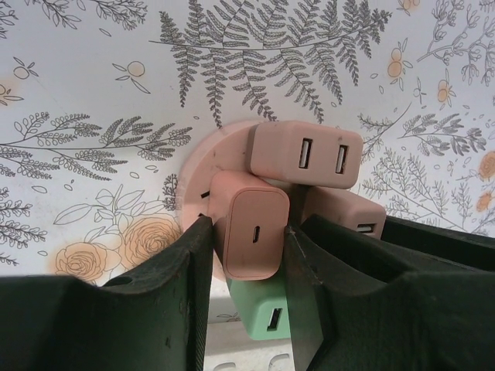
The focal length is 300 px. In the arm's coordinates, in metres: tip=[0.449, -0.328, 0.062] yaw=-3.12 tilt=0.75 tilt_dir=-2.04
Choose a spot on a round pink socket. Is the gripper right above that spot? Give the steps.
Round pink socket: pixel (199, 166)
Going straight down, the gripper lands at: (247, 224)
Error right in the picture ≈ -0.014 m
Error up in the picture ≈ 0.024 m
Picture right, in the arm's axes = (cos(yaw), sin(yaw)) = (cos(-3.12), sin(-3.12)) = (-1.000, -0.022)
Picture up, in the arm's axes = (-sin(yaw), cos(yaw)) = (0.022, -1.000)
Move = error right · picture right + error up · picture up = -0.014 · (-1.000, -0.022) + 0.024 · (0.022, -1.000) = (0.015, -0.024) m
New position = tip + move = (0.449, -0.328) + (0.015, -0.024) = (0.464, -0.352) m
Length of the move = √(0.015² + (-0.024)²) = 0.028 m
Lined up (within 0.02 m)? 0.028 ≥ 0.02, so no
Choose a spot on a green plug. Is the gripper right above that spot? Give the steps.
Green plug: pixel (267, 313)
Going straight down, the gripper lands at: (247, 224)
Error right in the picture ≈ 0.001 m
Error up in the picture ≈ -0.037 m
Picture right, in the arm's axes = (cos(yaw), sin(yaw)) = (cos(-3.12), sin(-3.12)) = (-1.000, -0.022)
Picture up, in the arm's axes = (-sin(yaw), cos(yaw)) = (0.022, -1.000)
Move = error right · picture right + error up · picture up = 0.001 · (-1.000, -0.022) + (-0.037) · (0.022, -1.000) = (-0.002, 0.037) m
New position = tip + move = (0.449, -0.328) + (-0.002, 0.037) = (0.447, -0.291) m
Length of the move = √((-0.002)² + 0.037²) = 0.037 m
Lined up (within 0.02 m)? 0.037 ≥ 0.02, so no
